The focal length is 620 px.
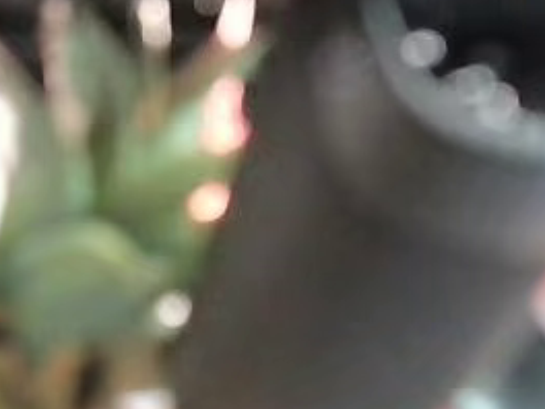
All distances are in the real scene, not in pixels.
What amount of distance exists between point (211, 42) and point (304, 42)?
0.092m

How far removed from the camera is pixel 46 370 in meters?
0.128

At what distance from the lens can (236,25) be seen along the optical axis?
0.144 metres

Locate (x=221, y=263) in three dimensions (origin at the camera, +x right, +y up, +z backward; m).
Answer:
(-0.006, -0.007, -0.077)

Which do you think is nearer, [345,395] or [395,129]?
[395,129]

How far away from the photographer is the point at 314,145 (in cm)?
5.6

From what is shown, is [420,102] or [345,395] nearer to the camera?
[420,102]

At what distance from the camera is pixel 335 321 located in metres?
0.067

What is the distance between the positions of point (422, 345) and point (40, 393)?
0.296 feet

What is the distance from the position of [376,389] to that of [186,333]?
0.093ft

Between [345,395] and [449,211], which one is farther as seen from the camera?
[345,395]

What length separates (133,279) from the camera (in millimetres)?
132

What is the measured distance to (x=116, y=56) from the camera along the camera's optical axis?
0.134 metres

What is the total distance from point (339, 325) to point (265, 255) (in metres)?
0.010

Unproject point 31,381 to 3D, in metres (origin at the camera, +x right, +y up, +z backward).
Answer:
(-0.050, -0.037, -0.126)

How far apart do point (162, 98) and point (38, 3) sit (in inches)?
2.81

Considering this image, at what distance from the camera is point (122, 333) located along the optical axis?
0.431 feet

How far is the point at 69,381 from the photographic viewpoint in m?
0.129

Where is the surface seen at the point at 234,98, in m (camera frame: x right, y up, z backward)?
(-0.009, 0.024, -0.140)

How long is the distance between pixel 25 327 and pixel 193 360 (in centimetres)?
5.9

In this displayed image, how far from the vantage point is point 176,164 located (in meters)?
0.141
